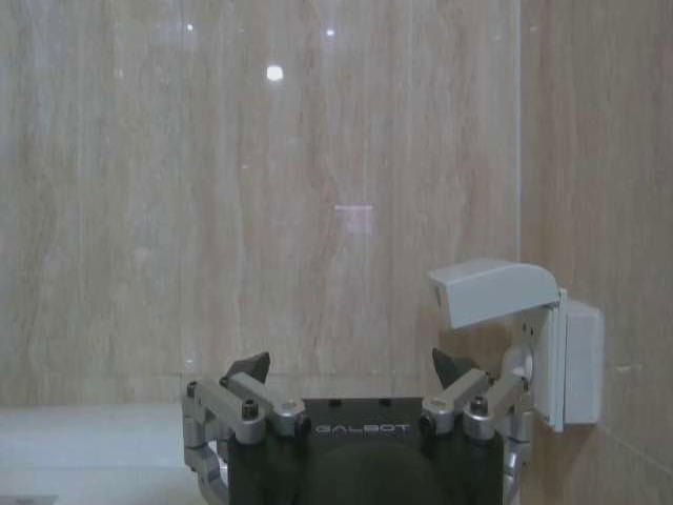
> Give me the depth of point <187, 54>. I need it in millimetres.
482 millimetres
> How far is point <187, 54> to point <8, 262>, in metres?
0.325 metres
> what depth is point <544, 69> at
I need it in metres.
0.364 metres
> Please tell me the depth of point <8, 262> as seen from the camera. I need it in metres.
0.457 metres
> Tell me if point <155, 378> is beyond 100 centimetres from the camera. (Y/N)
N
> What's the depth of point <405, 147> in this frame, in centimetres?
47.6 centimetres
